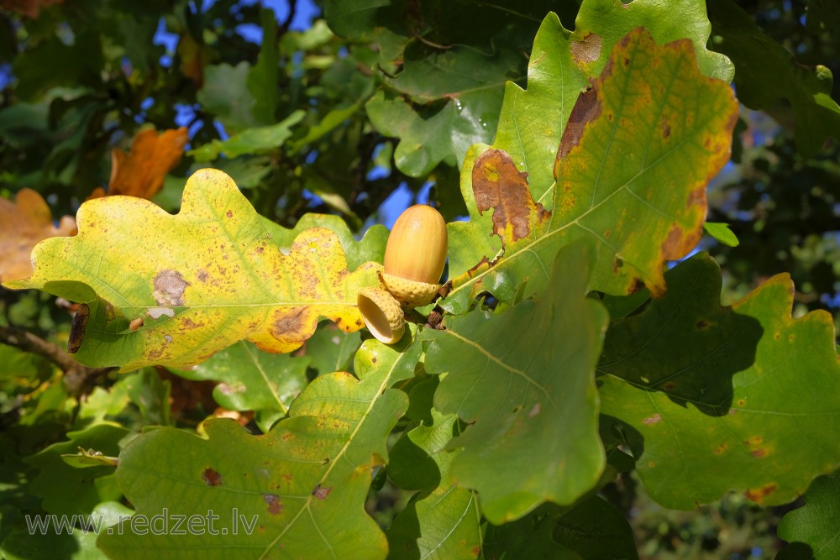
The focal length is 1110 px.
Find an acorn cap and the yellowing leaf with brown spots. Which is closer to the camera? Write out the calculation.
Acorn cap: at (410, 290), depth ≈ 31.5 cm
Yellowing leaf with brown spots: at (614, 176), depth ≈ 28.4 cm
Depths: 28.4 < 31.5
Closer to the camera: yellowing leaf with brown spots
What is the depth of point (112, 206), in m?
0.32
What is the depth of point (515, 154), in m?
0.32
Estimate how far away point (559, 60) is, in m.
0.31
